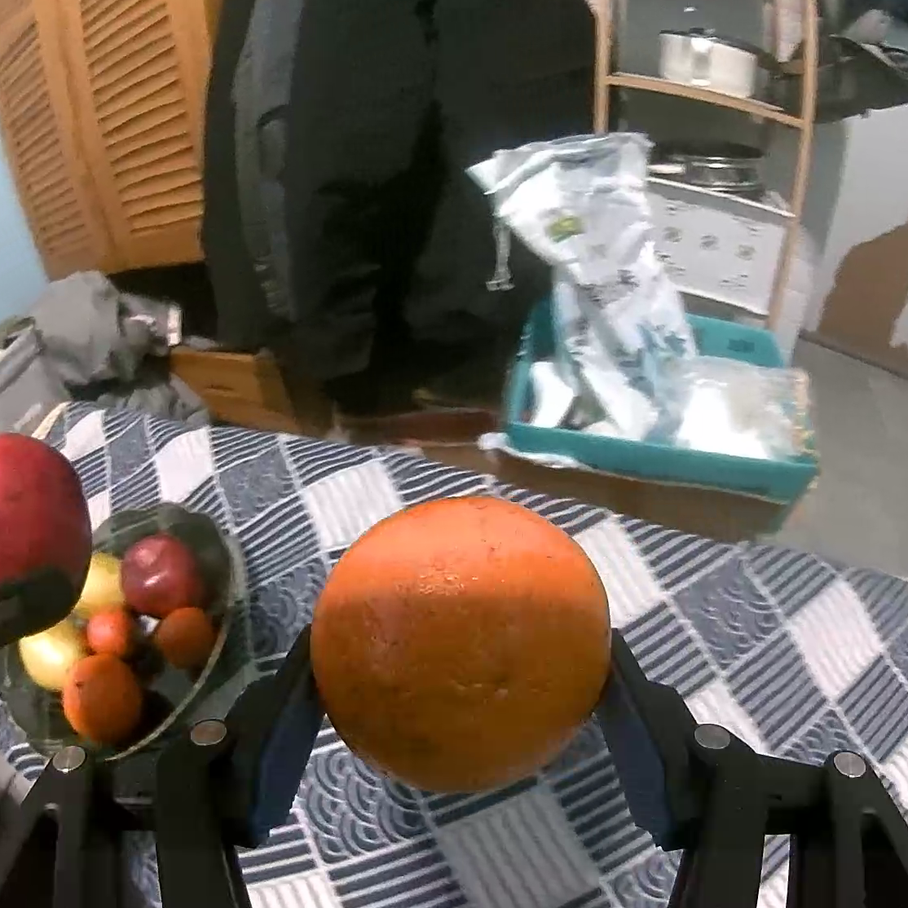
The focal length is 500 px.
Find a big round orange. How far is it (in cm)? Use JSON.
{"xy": [461, 632], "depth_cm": 8.5}
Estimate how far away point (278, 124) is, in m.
0.423
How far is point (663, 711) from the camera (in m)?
0.078
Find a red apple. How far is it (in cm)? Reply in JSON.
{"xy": [162, 580], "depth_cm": 32.3}
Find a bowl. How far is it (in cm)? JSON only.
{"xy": [171, 690], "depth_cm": 31.8}
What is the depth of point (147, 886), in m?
0.204
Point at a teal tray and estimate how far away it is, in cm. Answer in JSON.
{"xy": [777, 481], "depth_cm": 46.0}
